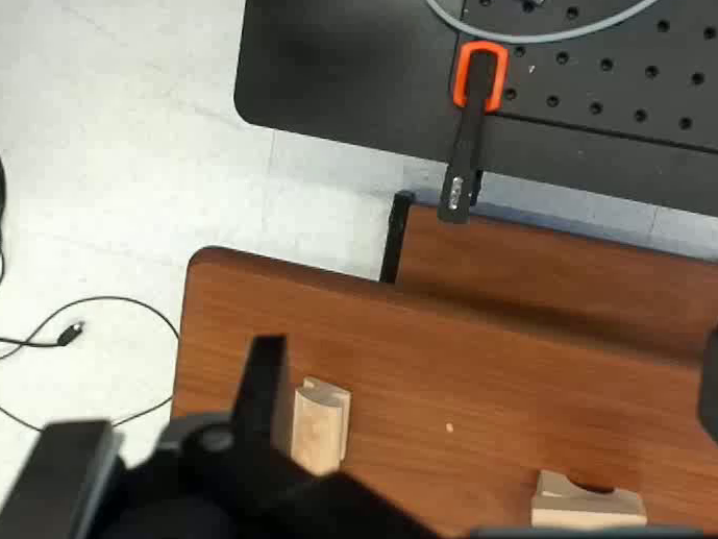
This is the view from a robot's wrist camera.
depth at the black perforated bench at (641, 107) ... 45.4 cm.
the surface at (58, 218) camera distance ... 138.9 cm.
closer: the surface at (322, 500) or the surface at (534, 489) ... The surface at (322, 500).
the surface at (576, 360)/the surface at (133, 407) farther from lens ... The surface at (133, 407).
